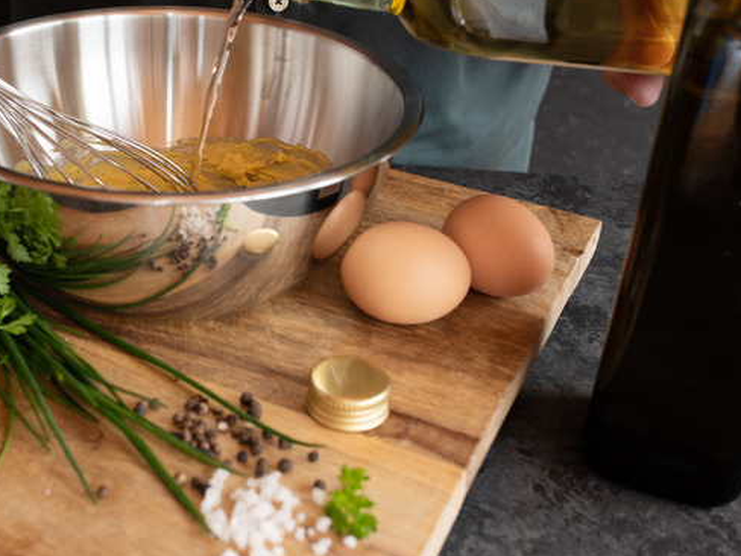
### I'd like the distance from the camera to the bowl rim.
approximately 509 millimeters

### I'd like the distance from the camera to the whole eggshell at (404, 272).
approximately 559 millimeters

### I'd like the distance from the camera to the parsley sprig at (351, 505).
approximately 474 millimeters

### I'd like the distance from the camera to the gold bottle cap.
approximately 520 millimeters

### I'd like the distance from the camera to the point at (653, 386).
approximately 489 millimeters

### I'd like the distance from the camera to the point at (122, 170).
approximately 635 millimeters

### How much distance separates the camera from the point at (330, 339)?
approximately 573 millimeters

